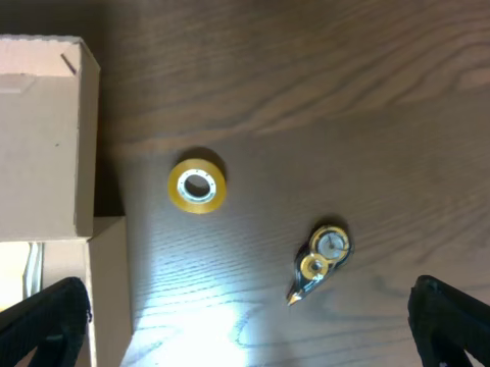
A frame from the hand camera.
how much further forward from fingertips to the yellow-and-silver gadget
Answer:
Around 0.21 m to go.
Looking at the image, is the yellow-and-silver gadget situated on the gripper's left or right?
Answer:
The answer is right.
